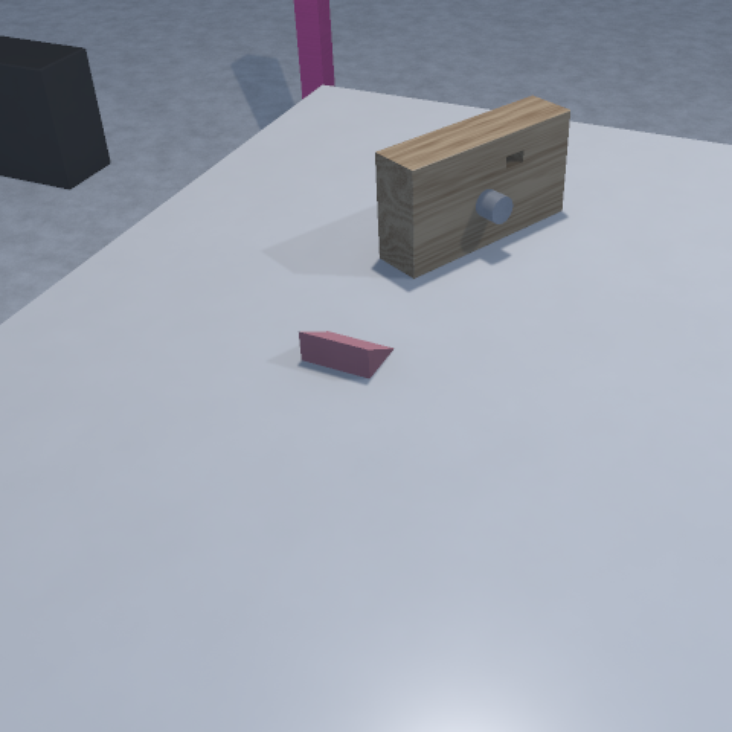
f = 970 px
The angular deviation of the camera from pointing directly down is 53°.
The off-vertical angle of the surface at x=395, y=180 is 0°.
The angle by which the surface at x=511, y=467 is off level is 0°.
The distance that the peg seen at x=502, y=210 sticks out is 2.1 cm.
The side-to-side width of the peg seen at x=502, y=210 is 2.5 cm.
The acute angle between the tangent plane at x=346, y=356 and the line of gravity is 0°.
